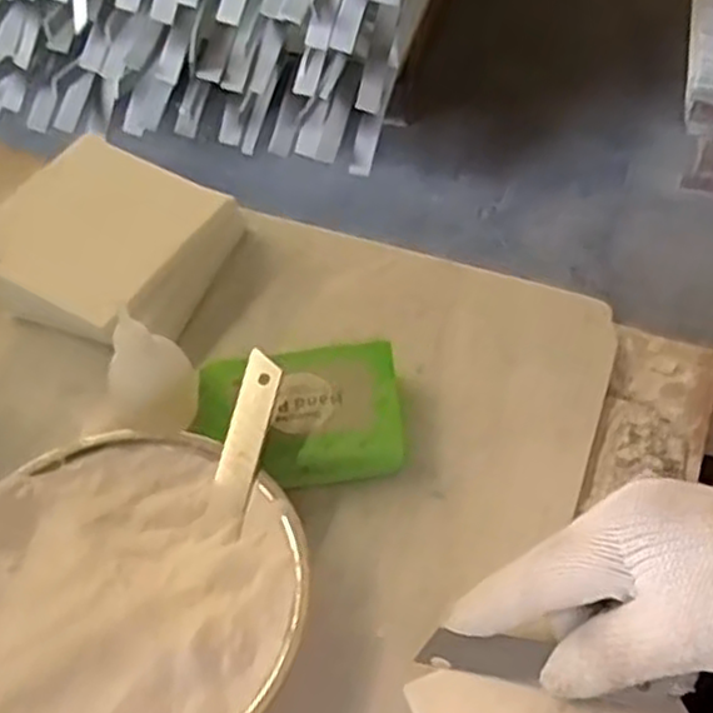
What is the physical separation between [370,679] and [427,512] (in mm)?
79

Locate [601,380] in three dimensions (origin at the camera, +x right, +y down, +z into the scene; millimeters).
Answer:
(128, 13, 452)

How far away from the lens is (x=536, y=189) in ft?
5.64

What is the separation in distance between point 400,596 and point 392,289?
0.17 meters

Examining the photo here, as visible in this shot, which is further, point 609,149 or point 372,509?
point 609,149

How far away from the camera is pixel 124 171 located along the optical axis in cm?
48.6

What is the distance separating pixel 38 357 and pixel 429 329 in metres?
0.21

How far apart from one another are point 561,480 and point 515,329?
9.3 cm

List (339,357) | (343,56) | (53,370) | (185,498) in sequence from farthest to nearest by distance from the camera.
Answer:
1. (343,56)
2. (53,370)
3. (339,357)
4. (185,498)

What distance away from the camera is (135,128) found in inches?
65.34

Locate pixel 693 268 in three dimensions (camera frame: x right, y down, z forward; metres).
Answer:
(0.630, -0.165, 1.614)

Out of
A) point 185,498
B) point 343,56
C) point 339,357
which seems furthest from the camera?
point 343,56

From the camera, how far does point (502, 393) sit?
1.476ft

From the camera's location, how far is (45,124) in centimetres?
167.3

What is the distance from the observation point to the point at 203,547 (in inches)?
14.59

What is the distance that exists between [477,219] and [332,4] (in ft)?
1.74

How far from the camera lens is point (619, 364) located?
46.3 cm

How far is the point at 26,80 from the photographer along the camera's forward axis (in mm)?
1673

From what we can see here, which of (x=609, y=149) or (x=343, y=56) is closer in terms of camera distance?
(x=343, y=56)

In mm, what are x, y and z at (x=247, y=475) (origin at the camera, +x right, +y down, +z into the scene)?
(-47, 52, 381)

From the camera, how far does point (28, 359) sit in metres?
0.48

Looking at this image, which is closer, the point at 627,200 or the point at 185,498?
the point at 185,498

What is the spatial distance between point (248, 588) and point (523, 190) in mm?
1476
